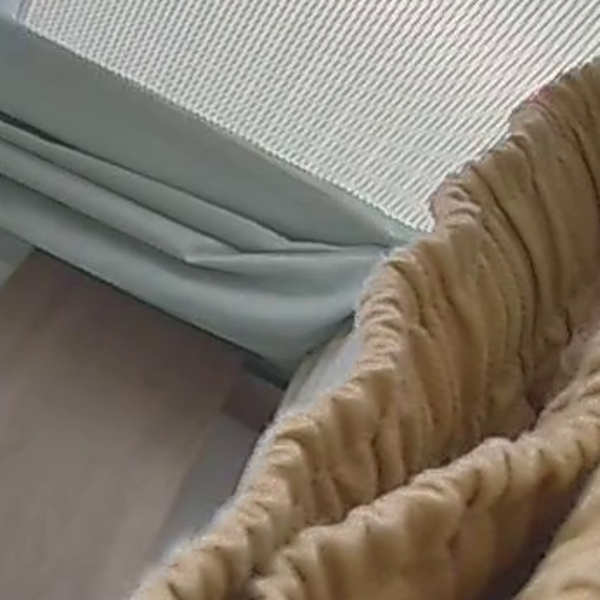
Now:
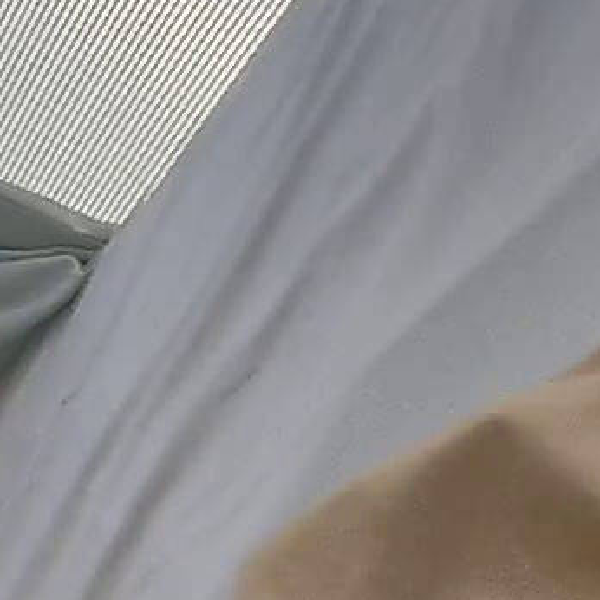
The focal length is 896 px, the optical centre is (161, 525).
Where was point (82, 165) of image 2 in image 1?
[398, 171]
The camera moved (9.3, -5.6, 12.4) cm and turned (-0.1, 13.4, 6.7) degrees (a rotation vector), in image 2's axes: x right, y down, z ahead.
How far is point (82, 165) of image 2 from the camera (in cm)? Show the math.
In image 1: (398, 171)
Lens distortion: too large to triangulate
Depth by eye ≈ 111.8 cm
